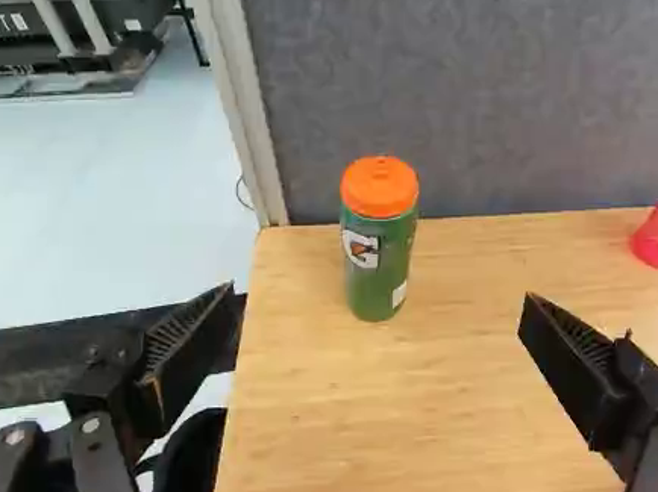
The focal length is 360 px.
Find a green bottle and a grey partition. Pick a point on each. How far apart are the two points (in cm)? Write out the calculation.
Green bottle: at (379, 249), depth ~ 33.2 cm
Grey partition: at (516, 20), depth ~ 38.6 cm
Difference across the image ~ 28.0 cm
Depth difference = 38.6 - 33.2 = 5.4 cm
Straight-line distance = sqrt(difference across the image**2 + depth difference**2) = sqrt(28.0**2 + 5.4**2) = 28.5 cm
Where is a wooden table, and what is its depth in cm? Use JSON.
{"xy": [335, 445], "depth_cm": 34.8}
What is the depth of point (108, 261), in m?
1.307
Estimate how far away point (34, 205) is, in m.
1.490
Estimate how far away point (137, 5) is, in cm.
184.7
